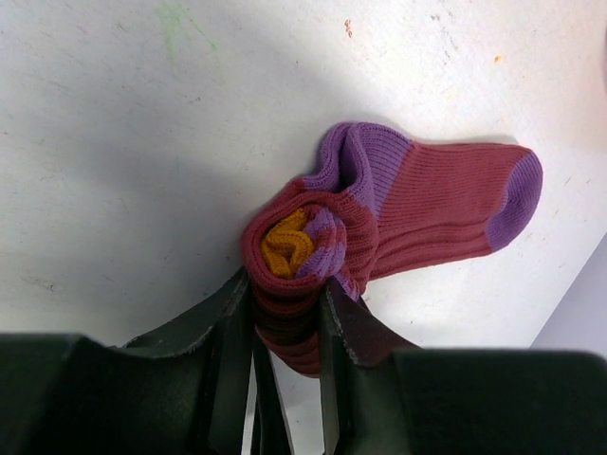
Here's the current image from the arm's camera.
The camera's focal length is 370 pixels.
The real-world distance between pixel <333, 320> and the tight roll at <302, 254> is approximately 5 cm.
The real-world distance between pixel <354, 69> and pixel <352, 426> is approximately 13 cm.
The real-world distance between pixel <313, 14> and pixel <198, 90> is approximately 5 cm.
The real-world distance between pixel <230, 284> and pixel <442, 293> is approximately 21 cm.
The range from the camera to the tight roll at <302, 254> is 14 cm.
